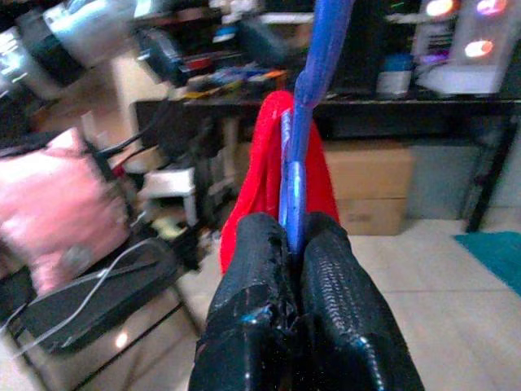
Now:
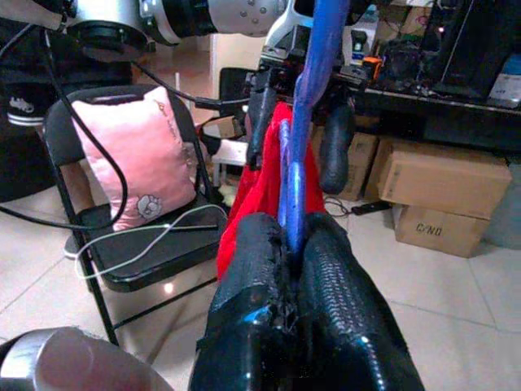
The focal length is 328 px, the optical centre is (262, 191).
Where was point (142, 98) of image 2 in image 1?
[49, 146]
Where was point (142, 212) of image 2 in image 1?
[70, 266]
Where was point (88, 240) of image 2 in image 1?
[11, 311]
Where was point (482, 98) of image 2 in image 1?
[372, 95]
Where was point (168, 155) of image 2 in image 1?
[89, 199]
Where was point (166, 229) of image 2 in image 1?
[101, 277]
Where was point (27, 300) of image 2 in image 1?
out of view
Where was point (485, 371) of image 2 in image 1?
[430, 331]
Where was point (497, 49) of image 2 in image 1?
[375, 51]
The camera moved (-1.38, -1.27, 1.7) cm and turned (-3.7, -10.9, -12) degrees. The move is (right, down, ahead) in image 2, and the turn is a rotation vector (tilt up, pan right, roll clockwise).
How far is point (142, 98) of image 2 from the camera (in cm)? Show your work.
Same point in image 1: (49, 146)
Lens distortion: small
Corrected for the turn = (49, 146) rotated by (3.7, 10.9, 12) degrees = (141, 96)
Parallax in y = 96 - 98 = -2 px, too small to triangulate
Depth by eye ≈ 95.0 cm
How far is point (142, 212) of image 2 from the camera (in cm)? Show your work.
Same point in image 1: (70, 266)
Lens distortion: small
Corrected for the turn = (70, 266) rotated by (3.7, 10.9, 12) degrees = (139, 207)
Parallax in y = 207 - 212 = -5 px, too small to triangulate
Depth by eye ≈ 91.5 cm
